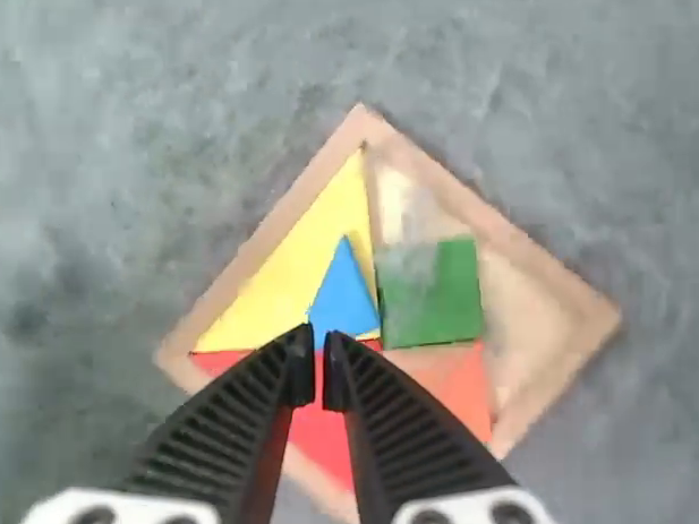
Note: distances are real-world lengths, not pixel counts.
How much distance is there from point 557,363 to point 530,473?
0.149 feet

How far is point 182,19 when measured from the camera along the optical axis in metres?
0.199

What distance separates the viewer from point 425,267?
0.185 metres

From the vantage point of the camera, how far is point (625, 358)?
0.195 metres

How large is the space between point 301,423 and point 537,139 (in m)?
0.137

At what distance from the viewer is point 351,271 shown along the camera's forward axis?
188mm

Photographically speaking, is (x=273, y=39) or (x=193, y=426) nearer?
(x=193, y=426)

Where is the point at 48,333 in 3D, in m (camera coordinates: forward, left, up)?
(0.204, 0.120, -0.028)

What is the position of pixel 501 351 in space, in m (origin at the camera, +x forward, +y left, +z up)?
(0.193, -0.056, -0.033)

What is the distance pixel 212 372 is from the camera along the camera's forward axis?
0.194 m

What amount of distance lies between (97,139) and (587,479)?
22.9 cm

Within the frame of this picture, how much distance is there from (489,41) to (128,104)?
141 mm

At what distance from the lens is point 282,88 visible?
197 mm

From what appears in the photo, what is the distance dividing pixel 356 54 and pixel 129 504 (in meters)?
0.170

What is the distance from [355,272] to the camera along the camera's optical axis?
0.188 metres

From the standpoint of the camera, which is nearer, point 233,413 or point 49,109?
point 233,413

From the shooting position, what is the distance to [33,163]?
20.3cm

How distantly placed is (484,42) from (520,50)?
0.54 inches

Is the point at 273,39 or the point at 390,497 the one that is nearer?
the point at 390,497

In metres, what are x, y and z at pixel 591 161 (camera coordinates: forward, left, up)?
(0.193, -0.090, 0.037)

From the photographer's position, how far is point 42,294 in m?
0.204
